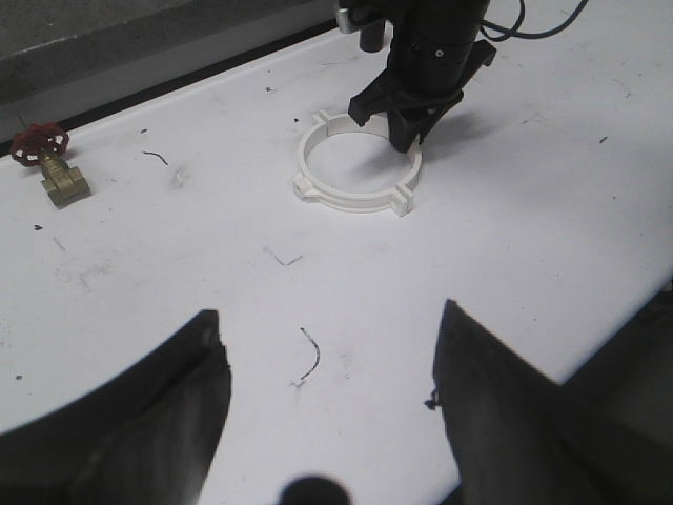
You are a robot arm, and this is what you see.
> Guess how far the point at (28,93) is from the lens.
0.493 m
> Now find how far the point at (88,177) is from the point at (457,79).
0.357 m
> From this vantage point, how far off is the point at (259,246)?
0.452 m
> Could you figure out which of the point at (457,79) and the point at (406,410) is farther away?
The point at (457,79)
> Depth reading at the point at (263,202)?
0.486 m
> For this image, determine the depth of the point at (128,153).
0.523 m
